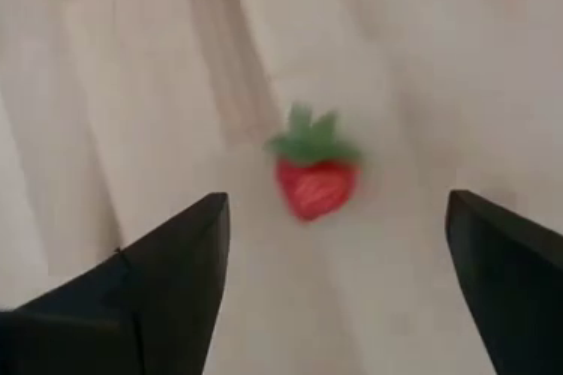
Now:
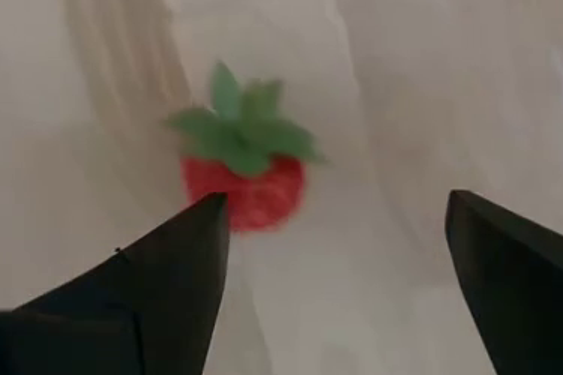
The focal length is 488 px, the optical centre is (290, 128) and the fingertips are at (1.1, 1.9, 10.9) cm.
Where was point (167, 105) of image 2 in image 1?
[269, 136]
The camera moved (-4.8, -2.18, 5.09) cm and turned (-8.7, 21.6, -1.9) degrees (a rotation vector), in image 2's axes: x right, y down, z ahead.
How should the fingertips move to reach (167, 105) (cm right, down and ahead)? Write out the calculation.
Same point in image 1: (269, 136)
Lens distortion: small
Corrected for the turn = (269, 136) rotated by (8.7, -21.6, 1.9) degrees = (72, 54)
Disparity in x = 72 − 167 = -95 px
Pixels from centre = 72 − 290 = -218 px
Depth = (focal length × move right − pixels from centre × move ahead) ÷ disparity = (488 × (-4.8) − (-218) × 5.09) ÷ (-95) = (-2342.4 − (-1109.62)) ÷ (-95) = -1232.78 ÷ (-95) = 13.0 cm
Right of the camera = (x − centre x) × depth ÷ focal length = (167 − 290) × 13.0 ÷ 488 = -3.3 cm
Down from the camera = (y − centre y) × depth ÷ focal length = (105 − 128) × 13.0 ÷ 488 = -0.6 cm
Offset = (right, down, depth) − fingertips = (-3.3, -0.6, 13.0) − (1.1, 1.9, 10.9) = (-4.4, -2.5, 2.1) cm
Would the fingertips close on that exact spot? no
